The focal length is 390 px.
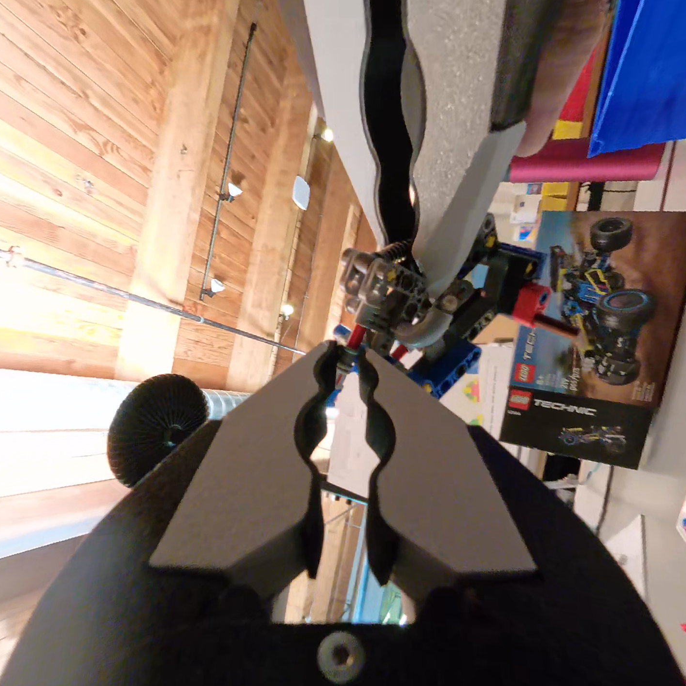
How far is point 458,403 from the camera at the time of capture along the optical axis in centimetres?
59.7

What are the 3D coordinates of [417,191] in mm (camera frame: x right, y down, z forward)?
(22, -43, 121)

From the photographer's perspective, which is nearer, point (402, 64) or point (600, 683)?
point (600, 683)

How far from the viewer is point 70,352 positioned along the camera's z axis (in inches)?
99.61

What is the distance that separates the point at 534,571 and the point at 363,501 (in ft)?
2.448

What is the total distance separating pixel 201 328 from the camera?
11.764 feet

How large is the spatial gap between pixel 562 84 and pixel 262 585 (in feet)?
0.452

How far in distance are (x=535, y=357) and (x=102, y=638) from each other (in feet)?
1.480

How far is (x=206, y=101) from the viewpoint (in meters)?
2.949

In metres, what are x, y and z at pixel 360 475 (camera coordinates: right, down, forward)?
(0.034, 0.266, 0.738)

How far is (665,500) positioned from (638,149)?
1.699 feet

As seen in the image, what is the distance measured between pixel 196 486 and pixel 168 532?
0.011 m

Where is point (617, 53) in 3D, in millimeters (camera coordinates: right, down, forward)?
(330, -341, 514)

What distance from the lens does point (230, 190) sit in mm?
3526

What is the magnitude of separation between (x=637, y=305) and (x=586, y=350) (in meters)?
0.061

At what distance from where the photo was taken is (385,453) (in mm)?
96

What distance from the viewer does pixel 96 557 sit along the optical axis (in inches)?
2.43

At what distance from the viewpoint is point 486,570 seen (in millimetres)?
60

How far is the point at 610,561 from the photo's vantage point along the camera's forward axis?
0.061 metres
